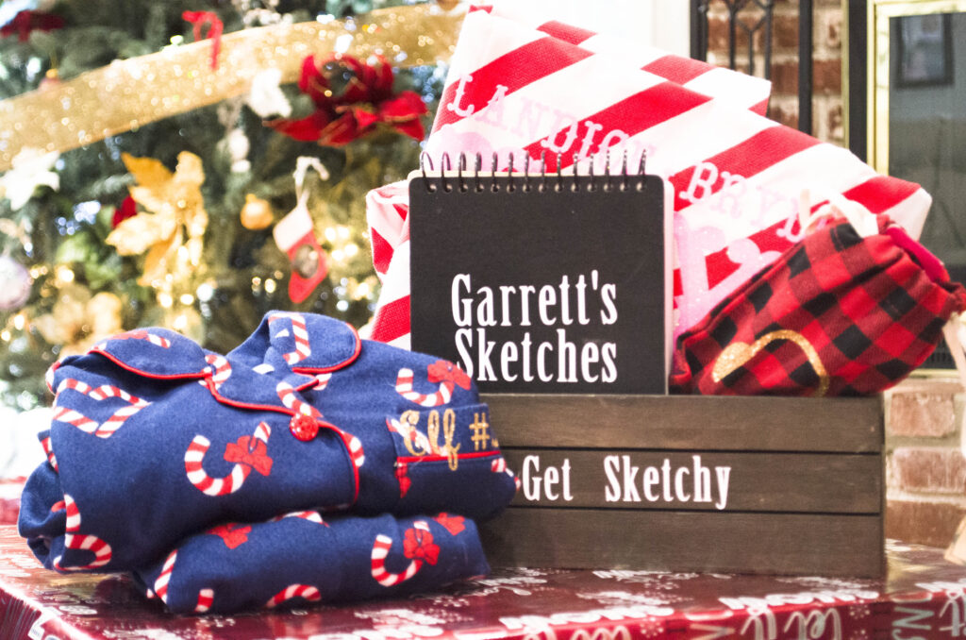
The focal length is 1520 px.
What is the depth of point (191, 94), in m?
1.875
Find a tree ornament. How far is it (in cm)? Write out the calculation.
Pixel: (351, 102)
Edge pixels: (268, 121), (424, 104)
Size in pixels = √((424 − 268)² + (121 − 104)²) = 157 px
Actual size ≈ 19.1 cm
Depth = focal length × actual size / size in pixels = 1520 × 19.1 / 157 = 184.9 cm
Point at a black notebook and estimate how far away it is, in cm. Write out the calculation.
Pixel: (544, 279)
Edge pixels: (410, 244), (670, 312)
Size in pixels = √((670 − 410)² + (312 − 244)²) = 269 px
Actual size ≈ 16.1 cm
Depth = focal length × actual size / size in pixels = 1520 × 16.1 / 269 = 91.0 cm
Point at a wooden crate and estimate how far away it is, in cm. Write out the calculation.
Pixel: (685, 478)
Edge pixels: (523, 480), (882, 489)
Size in pixels = √((882 − 523)² + (489 − 480)²) = 359 px
Actual size ≈ 20.8 cm
Depth = focal length × actual size / size in pixels = 1520 × 20.8 / 359 = 88.1 cm
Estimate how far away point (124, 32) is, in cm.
190.0
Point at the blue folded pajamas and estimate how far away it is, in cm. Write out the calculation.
Pixel: (258, 450)
Edge pixels: (31, 478), (494, 439)
Size in pixels = √((494 − 31)² + (478 − 439)²) = 465 px
Actual size ≈ 24.3 cm
Depth = focal length × actual size / size in pixels = 1520 × 24.3 / 465 = 79.4 cm
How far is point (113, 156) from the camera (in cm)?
194.4
